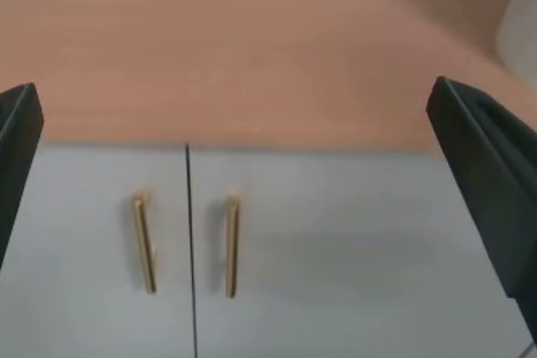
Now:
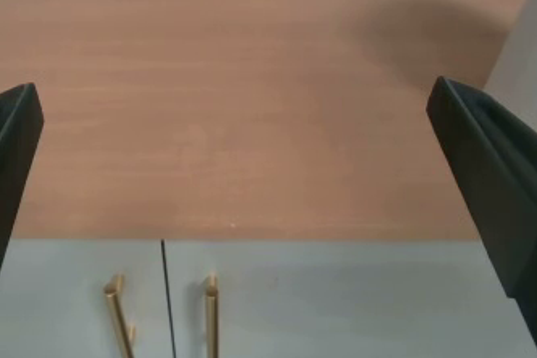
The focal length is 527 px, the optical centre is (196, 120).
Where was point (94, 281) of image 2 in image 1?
[120, 194]
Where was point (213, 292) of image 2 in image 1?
[235, 202]
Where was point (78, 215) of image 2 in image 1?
[108, 120]
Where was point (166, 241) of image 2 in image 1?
[191, 149]
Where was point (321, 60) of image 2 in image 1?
[341, 2]
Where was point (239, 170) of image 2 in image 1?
[261, 88]
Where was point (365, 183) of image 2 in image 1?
[381, 101]
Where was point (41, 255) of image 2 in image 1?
[69, 164]
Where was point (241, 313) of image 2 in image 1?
[258, 235]
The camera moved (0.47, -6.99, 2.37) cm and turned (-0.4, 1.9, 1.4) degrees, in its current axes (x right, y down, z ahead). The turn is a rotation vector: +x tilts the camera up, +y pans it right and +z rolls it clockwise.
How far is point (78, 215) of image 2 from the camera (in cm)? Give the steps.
In image 1: (108, 120)
Lens distortion: small
Without the rotation = (108, 120) rotated by (0.4, -1.9, -1.4) degrees = (90, 119)
Shift in y = 119 - 215 = -96 px
Pixels from centre = 119 - 120 = -1 px
Depth = (focal length * move down - pixels from centre * move ahead) / shift = (527 * (-6.99) - (-1) * 2.37) / (-96) = (-3683.73 - (-2.37)) / (-96) = -3681.36 / (-96) = 38.3 cm
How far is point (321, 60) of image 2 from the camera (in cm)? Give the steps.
In image 1: (341, 2)
Lens distortion: small
Without the rotation = (341, 2) rotated by (0.4, -1.9, -1.4) degrees = (320, -4)
Shift in y = -4 - 60 = -64 px
Pixels from centre = -4 - 120 = -124 px
Depth = (focal length * move down - pixels from centre * move ahead) / shift = (527 * (-6.99) - (-124) * 2.37) / (-64) = (-3683.73 - (-293.88)) / (-64) = -3389.85 / (-64) = 53.0 cm
